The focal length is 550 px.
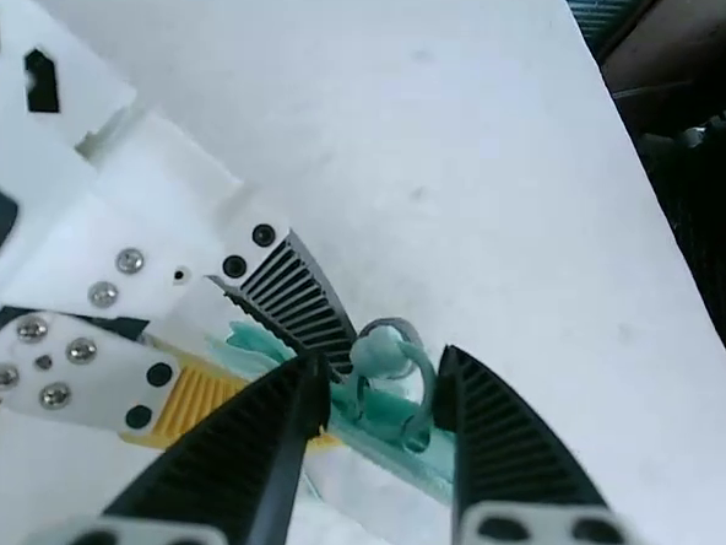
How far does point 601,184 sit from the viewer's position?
17.81 inches

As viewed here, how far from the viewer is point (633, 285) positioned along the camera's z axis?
0.437 meters

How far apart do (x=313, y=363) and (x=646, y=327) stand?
0.383 metres

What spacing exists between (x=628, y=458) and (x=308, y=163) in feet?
0.992

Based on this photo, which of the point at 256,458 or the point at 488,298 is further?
the point at 488,298

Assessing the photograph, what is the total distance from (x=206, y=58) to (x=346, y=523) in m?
0.294

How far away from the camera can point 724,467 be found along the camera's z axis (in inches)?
16.64

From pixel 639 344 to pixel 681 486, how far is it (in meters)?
0.106

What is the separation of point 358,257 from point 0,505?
0.745ft

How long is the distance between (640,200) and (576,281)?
0.363ft

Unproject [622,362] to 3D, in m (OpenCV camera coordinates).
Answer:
(0.194, 0.067, 0.411)

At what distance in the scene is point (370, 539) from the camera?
1.042 ft

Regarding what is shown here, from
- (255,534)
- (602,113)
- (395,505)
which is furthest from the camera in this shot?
(602,113)

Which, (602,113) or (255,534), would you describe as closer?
(255,534)

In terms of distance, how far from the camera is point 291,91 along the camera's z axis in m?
0.367

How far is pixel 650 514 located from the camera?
15.12 inches

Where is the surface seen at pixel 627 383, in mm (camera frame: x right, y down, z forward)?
(196, 82, 407)

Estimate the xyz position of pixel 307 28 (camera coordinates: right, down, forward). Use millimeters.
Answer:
(-38, -168, 384)

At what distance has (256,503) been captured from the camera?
0.273ft

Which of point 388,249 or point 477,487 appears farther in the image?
point 388,249

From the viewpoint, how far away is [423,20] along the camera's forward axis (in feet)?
1.391

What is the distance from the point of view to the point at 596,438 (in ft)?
1.257

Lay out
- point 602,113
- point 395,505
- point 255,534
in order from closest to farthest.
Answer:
point 255,534
point 395,505
point 602,113
